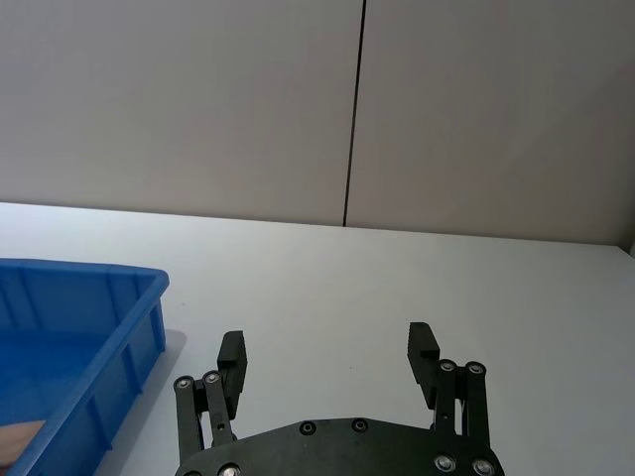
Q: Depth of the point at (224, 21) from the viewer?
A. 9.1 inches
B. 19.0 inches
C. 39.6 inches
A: B.
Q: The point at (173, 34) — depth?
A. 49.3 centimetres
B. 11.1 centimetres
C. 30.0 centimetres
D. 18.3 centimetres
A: A.
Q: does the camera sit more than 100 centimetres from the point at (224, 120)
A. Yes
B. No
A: B.
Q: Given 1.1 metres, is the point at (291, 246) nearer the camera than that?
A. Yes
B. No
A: A.
